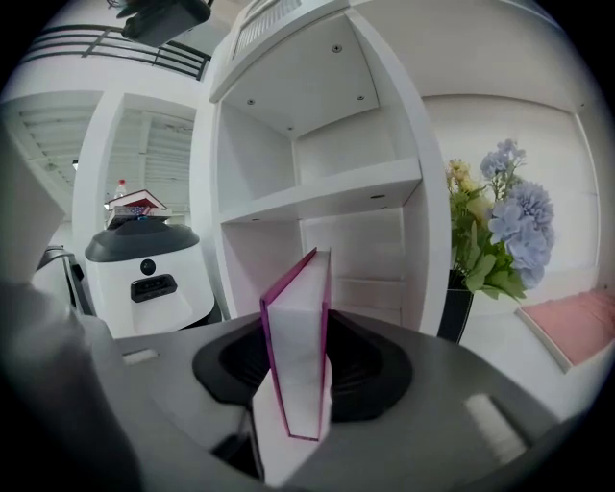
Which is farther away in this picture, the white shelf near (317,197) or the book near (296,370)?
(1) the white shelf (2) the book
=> (1) the white shelf
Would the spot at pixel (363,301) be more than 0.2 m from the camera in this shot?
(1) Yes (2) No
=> (1) Yes
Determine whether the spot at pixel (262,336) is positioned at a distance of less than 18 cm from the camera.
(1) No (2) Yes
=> (2) Yes
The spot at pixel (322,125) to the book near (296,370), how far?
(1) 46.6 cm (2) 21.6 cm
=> (1) 46.6 cm
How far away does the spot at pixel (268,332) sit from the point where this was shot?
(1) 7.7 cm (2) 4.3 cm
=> (1) 7.7 cm
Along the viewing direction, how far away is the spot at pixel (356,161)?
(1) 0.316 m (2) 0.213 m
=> (1) 0.316 m
